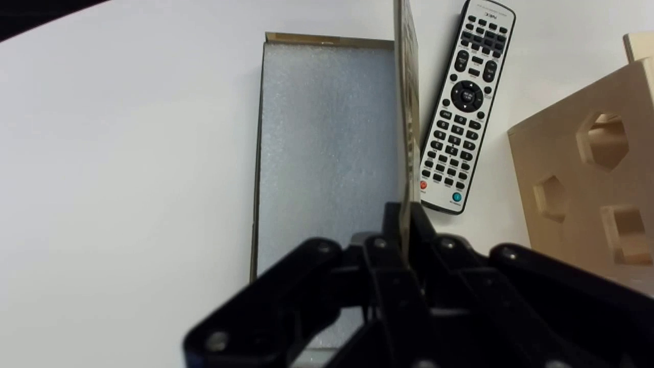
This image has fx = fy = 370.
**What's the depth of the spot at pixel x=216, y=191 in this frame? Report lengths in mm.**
328 mm

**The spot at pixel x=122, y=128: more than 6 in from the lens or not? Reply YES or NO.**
YES

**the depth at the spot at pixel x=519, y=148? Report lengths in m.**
0.346 m

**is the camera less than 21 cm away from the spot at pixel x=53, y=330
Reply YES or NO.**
NO

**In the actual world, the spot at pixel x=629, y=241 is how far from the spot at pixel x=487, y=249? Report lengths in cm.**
11.1 cm

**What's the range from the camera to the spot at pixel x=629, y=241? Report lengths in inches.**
9.8 in

